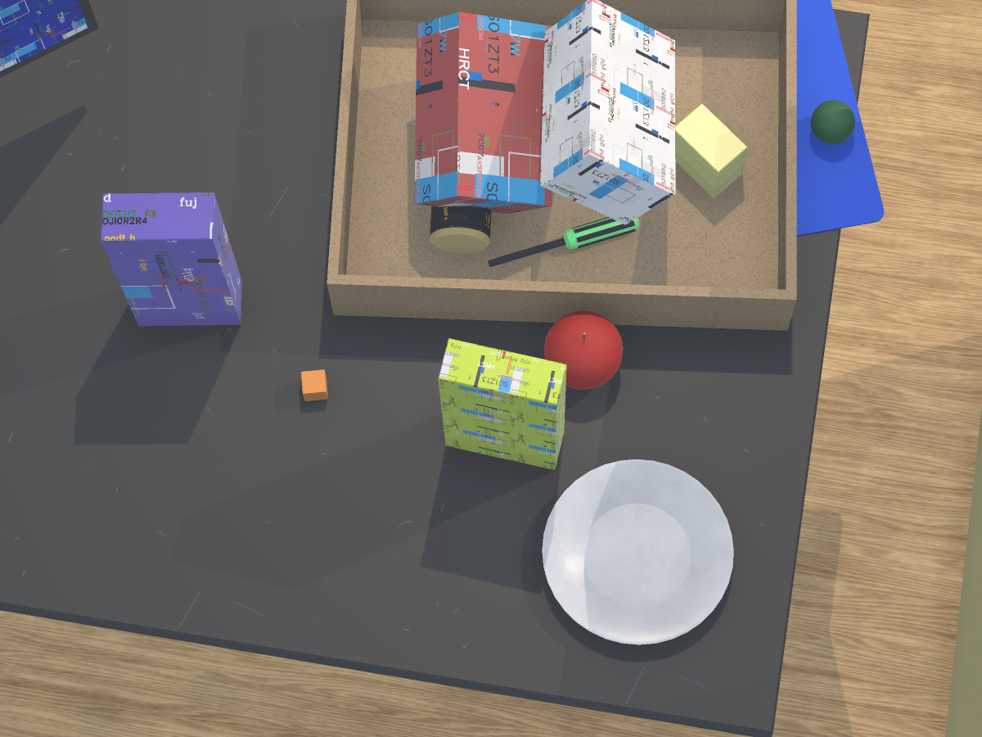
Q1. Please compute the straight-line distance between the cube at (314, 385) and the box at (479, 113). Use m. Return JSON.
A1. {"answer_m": 0.27}

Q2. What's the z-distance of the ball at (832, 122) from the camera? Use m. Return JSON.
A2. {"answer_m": 2.11}

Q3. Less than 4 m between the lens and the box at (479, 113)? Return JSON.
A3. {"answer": true}

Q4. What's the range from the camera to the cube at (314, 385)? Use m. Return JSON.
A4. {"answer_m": 2.06}

